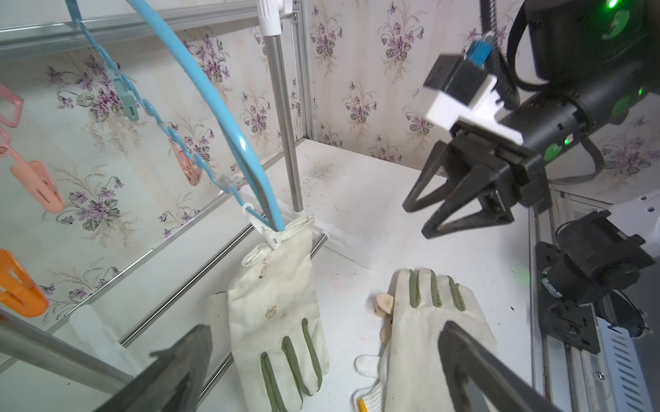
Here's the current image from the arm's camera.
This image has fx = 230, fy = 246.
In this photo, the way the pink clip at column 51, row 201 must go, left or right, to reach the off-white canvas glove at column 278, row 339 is right.
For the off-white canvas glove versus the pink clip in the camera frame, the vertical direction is down.
